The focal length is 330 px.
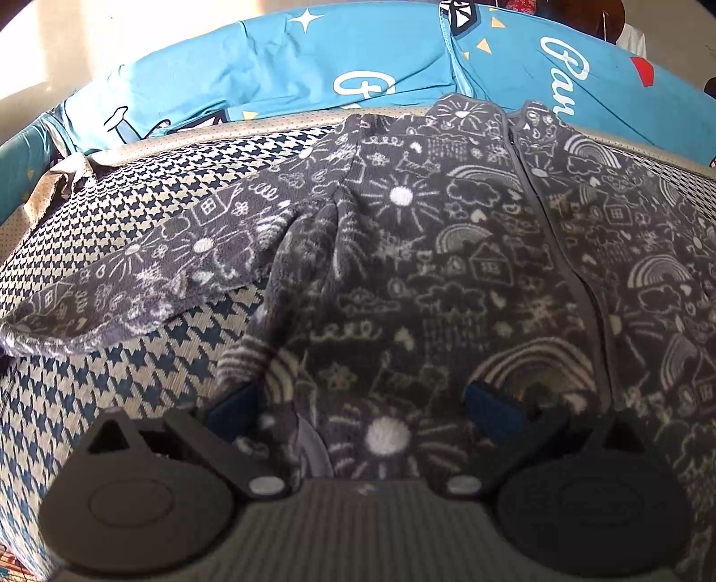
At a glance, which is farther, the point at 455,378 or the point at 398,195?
the point at 398,195

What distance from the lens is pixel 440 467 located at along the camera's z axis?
112 mm

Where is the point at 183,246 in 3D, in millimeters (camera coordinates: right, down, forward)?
(-136, -46, 221)

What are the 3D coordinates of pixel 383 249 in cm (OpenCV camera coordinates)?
(1.1, -3.5, 19.7)

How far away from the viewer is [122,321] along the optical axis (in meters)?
0.16

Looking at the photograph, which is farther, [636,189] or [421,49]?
[421,49]

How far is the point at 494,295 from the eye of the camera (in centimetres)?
17.7

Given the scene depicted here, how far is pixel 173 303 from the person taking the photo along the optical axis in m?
0.17

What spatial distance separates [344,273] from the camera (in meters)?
0.18

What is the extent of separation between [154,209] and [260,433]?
0.904 ft

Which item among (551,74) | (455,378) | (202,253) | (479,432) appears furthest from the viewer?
(551,74)

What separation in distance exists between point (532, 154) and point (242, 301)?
28.2cm

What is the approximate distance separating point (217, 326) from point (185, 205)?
6.54 inches

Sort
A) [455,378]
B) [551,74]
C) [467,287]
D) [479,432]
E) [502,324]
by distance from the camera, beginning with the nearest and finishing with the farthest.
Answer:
[479,432] → [455,378] → [502,324] → [467,287] → [551,74]

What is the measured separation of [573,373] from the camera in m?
0.13

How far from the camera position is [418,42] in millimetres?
318

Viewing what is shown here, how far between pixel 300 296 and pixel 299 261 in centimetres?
2.0

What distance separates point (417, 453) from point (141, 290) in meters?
0.21

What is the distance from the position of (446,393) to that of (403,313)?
0.163ft

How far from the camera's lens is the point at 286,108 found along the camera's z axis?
14.38 inches

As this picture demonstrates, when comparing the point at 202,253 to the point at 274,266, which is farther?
the point at 202,253

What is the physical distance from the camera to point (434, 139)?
0.844 feet

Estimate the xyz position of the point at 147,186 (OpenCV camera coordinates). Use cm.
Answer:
(-23.9, -13.4, 29.2)
